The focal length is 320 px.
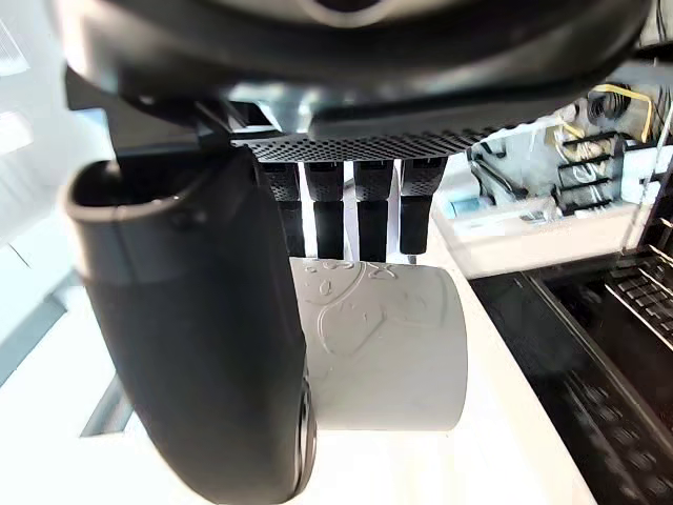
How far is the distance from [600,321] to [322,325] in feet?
1.777

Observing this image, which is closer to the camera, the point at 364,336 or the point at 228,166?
the point at 228,166

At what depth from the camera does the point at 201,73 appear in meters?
0.045

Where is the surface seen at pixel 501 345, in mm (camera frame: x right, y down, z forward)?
(205, 118, 419)

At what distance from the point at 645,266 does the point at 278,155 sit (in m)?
0.684

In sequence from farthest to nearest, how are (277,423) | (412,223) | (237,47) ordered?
(412,223), (277,423), (237,47)

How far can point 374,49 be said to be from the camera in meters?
0.044

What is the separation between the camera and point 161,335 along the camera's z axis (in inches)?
1.92

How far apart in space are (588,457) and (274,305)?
0.427m

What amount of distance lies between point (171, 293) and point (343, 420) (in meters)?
0.071

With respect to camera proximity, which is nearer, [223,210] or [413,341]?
[223,210]

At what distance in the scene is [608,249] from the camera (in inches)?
22.90

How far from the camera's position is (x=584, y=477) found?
1.025 feet

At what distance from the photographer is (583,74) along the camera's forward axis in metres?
0.048

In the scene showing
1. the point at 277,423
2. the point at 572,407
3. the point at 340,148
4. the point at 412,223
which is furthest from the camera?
the point at 572,407

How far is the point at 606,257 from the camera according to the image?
22.51 inches

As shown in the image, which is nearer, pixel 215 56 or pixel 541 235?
pixel 215 56

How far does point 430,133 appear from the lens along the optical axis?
0.064 metres

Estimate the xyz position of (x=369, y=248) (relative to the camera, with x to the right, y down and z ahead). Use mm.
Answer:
(12, -3, 149)

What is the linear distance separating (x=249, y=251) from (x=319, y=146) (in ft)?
0.155

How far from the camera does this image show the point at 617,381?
39.7cm

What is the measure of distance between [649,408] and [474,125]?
1.629 ft

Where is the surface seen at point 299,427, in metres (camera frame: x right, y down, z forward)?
(-0.011, 0.042, 0.077)
